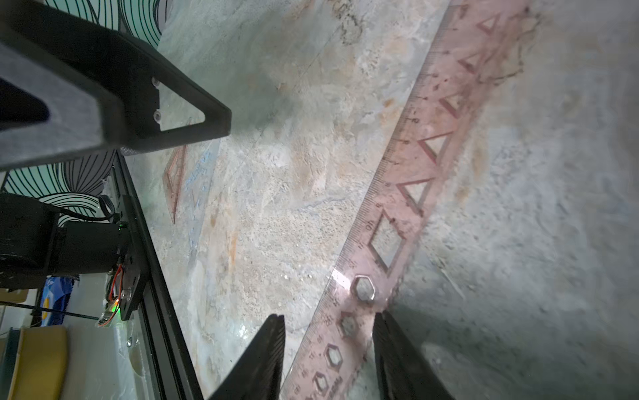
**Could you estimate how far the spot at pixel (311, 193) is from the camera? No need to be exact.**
Maybe 13 centimetres.

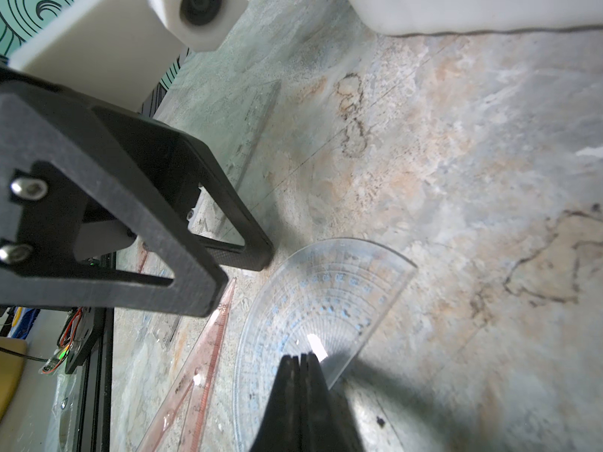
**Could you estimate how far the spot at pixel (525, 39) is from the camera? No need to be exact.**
Maybe 8 centimetres.

